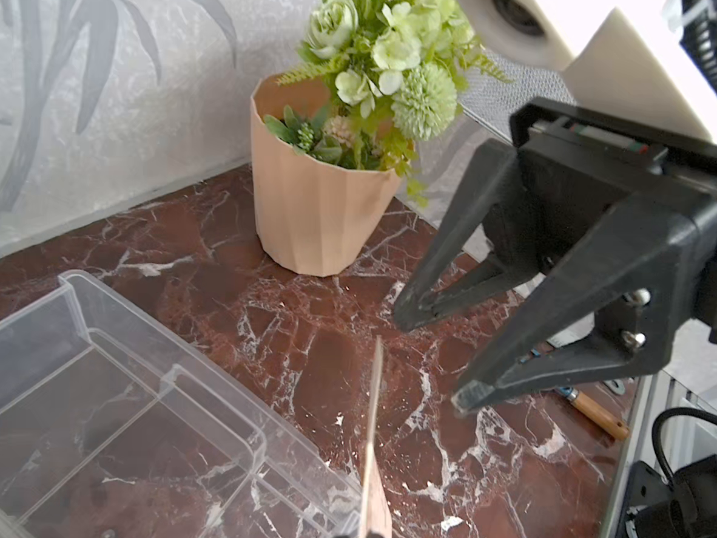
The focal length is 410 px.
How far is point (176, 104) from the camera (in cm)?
56.9
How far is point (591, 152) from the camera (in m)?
0.143
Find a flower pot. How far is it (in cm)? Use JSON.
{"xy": [322, 206], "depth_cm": 47.0}
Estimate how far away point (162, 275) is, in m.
0.514
